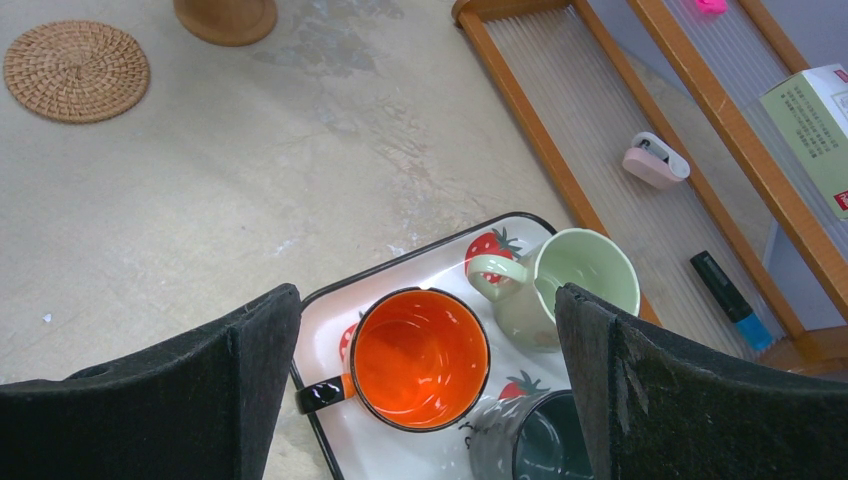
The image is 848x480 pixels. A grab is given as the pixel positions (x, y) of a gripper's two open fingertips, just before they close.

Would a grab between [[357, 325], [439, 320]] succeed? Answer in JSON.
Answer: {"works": false, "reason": "too_narrow"}

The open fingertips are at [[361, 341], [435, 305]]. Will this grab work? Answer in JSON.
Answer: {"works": false, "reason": "too_narrow"}

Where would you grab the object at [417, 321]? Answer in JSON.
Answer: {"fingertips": [[355, 427], [375, 290]]}

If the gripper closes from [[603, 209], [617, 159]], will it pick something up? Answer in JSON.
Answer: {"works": false, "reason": "finger_hits_object"}

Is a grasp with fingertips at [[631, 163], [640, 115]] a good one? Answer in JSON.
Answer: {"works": false, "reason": "finger_hits_object"}

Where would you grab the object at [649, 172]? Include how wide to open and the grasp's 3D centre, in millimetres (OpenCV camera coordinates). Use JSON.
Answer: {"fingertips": [[615, 140], [672, 197]], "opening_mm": 87, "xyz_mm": [233, -86, 474]}

